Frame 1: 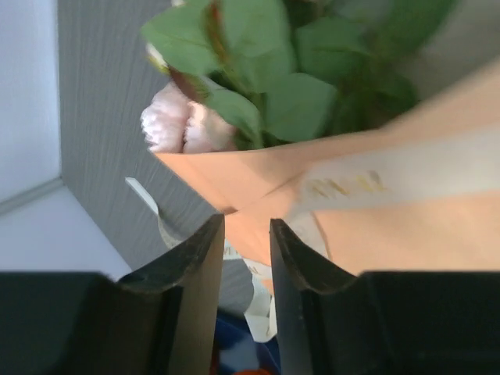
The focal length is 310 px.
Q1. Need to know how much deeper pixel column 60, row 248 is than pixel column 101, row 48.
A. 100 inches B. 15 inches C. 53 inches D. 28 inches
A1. B

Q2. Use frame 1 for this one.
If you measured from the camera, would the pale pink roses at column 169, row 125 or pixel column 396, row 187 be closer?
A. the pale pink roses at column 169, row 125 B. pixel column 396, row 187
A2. B

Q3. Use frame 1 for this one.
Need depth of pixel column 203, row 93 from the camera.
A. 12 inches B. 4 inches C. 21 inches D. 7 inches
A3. D

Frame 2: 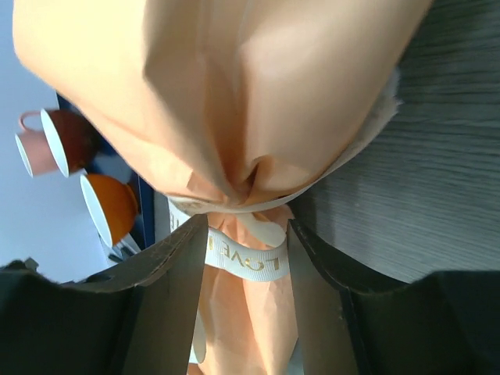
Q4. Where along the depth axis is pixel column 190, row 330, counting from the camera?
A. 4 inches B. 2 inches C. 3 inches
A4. A

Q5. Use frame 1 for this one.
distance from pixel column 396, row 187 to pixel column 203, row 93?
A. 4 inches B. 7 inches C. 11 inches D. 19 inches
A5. A

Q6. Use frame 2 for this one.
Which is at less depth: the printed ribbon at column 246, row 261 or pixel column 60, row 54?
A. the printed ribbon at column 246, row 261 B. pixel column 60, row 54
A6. B

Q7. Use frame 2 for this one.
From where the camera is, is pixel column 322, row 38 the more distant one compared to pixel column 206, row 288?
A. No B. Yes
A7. A

